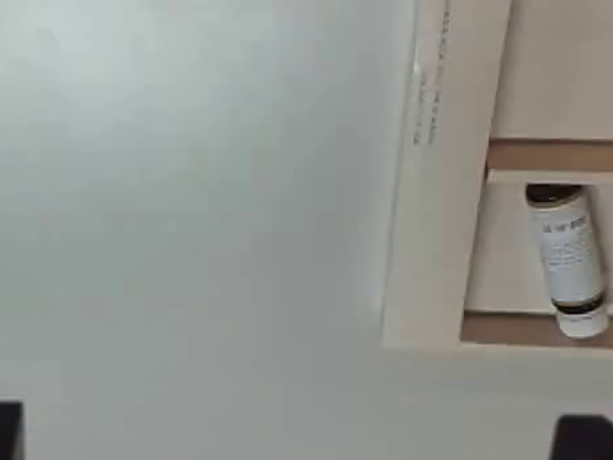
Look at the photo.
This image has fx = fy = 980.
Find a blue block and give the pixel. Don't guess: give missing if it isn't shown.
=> missing
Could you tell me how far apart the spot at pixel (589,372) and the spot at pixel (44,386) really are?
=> 23.5 cm
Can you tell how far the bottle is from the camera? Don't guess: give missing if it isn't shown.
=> 39.8 cm
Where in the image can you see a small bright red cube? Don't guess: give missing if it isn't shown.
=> missing
